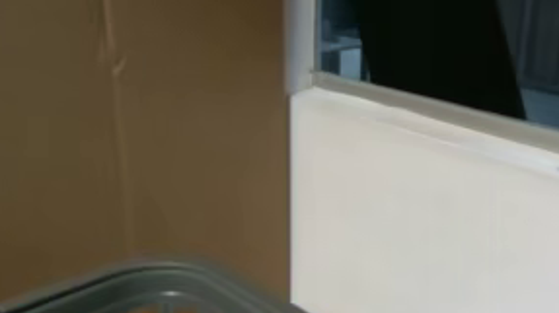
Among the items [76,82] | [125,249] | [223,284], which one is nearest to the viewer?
[223,284]

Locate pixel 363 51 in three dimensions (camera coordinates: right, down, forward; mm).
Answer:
(101, -125, 747)

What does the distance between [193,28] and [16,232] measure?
10.21 inches

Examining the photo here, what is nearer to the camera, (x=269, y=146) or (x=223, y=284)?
(x=223, y=284)

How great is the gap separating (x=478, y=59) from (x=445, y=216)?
0.562 feet

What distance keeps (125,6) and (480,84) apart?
35.5 cm

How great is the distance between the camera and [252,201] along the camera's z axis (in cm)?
80.1

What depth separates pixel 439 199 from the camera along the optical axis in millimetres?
665

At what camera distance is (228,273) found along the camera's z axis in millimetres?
534

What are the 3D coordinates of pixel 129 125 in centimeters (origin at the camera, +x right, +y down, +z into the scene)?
(-14.5, -3.1, 66.9)

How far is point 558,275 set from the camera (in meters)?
0.570

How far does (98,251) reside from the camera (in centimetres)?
68.3

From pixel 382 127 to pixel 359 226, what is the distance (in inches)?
5.26

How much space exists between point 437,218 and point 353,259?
0.151 m

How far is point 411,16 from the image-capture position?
26.86 inches

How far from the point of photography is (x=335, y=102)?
0.761m

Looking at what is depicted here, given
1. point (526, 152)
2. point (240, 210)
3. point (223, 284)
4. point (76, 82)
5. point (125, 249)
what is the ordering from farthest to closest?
point (240, 210)
point (125, 249)
point (76, 82)
point (526, 152)
point (223, 284)

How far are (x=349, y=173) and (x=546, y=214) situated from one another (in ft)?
0.843

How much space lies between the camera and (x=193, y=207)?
2.449 feet

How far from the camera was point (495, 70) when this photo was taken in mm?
613

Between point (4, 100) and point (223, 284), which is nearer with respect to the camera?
point (223, 284)

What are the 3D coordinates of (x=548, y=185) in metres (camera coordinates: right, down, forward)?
(0.252, 0.028, 0.561)
